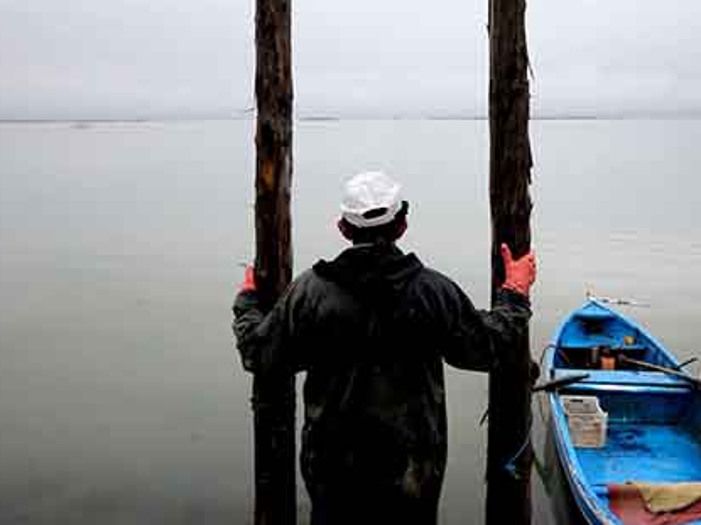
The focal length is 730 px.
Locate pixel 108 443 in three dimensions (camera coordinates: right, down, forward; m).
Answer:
(-3.81, 2.90, 12.34)

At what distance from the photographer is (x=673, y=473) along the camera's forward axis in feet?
28.0

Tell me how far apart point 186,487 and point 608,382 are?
615 centimetres

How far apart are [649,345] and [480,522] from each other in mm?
4229

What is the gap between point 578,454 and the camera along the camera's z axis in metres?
8.83

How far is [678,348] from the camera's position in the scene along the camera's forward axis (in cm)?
1610

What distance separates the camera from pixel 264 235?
4.68 metres

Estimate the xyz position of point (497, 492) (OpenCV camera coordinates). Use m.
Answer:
(0.97, 1.50, 4.68)

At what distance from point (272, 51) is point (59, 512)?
313 inches

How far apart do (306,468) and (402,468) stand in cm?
49

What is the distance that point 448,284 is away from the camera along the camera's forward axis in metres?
3.69

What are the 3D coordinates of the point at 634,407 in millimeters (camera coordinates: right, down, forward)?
(3959, 2018, 9714)

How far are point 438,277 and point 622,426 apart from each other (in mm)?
7195

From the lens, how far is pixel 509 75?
14.2 feet

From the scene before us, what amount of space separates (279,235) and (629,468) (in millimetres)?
6207

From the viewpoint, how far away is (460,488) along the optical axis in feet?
34.3

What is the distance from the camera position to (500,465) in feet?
15.3

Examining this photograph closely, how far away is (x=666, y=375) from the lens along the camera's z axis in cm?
981
